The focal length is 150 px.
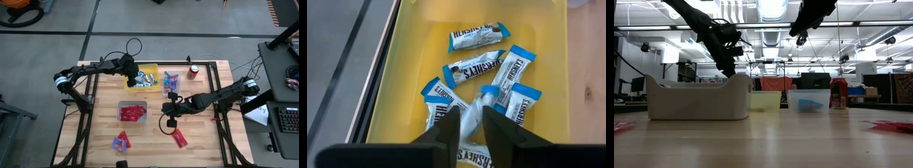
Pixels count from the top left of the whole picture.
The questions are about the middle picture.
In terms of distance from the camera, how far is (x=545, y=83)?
0.595 ft

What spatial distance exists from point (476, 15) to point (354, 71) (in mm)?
1410

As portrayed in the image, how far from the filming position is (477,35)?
8.23 inches

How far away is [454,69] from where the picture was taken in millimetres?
204

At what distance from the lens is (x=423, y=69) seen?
0.755 feet

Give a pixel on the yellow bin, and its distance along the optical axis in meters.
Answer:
(396,79), 0.192 meters

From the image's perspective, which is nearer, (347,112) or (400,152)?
(400,152)

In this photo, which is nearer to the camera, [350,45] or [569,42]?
[569,42]

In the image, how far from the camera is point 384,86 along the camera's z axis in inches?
6.77

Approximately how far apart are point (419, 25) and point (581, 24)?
0.23 m

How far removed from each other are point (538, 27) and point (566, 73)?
0.362ft

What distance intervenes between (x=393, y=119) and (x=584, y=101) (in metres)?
0.24

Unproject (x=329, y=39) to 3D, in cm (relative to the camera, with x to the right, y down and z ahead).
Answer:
(-121.7, -43.2, 141.8)

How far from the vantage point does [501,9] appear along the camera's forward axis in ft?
0.75

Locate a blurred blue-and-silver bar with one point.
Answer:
[480,103]

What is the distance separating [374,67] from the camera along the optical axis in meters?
0.23

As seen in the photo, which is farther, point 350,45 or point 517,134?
point 350,45

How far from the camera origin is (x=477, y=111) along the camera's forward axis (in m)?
0.17

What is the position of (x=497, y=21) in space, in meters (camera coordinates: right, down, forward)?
(0.060, -0.096, 0.228)
